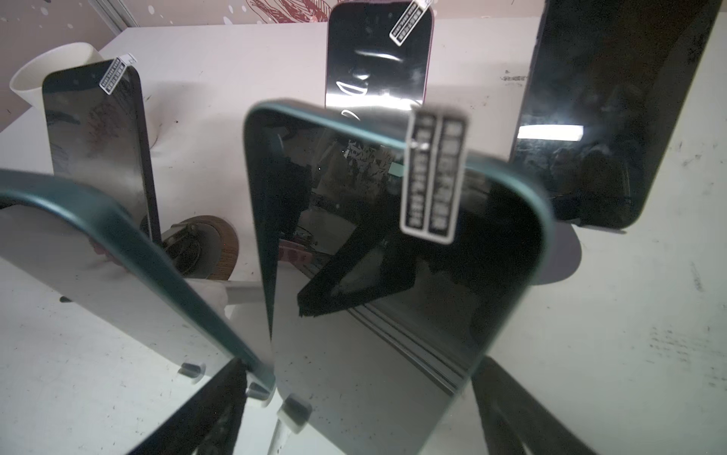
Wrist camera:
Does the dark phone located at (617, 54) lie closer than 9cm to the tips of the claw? no
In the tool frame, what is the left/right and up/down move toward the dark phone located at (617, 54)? 13.4cm to the right / 10.1cm up
